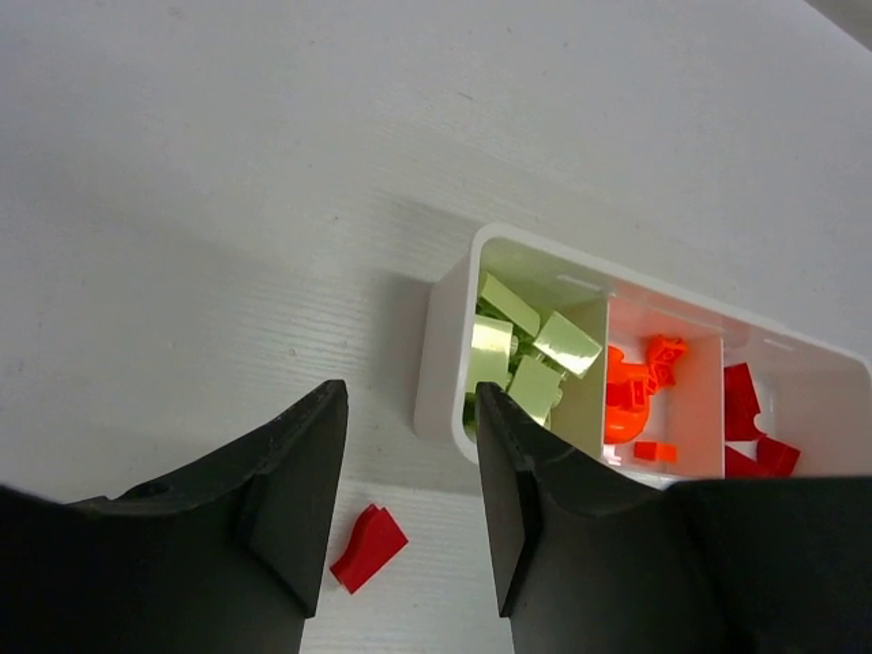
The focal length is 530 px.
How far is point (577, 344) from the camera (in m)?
0.25
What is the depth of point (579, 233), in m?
0.33
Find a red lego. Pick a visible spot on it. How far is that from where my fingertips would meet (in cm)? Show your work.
Where the fingertips would meet: at (418, 393), depth ≈ 14.9 cm
Red lego: at (376, 541), depth ≈ 22.2 cm
Ahead = object depth − fingertip depth = 22.2 − 14.9 = 7.3 cm
Right of the fingertips ≈ -2.0 cm
Down from the fingertips ≈ 7.0 cm
Straight-line distance = √(ahead² + right² + down²) = √(7.3² + (-2.0)² + 7.0²) = 10.3 cm
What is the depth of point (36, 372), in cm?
19.3
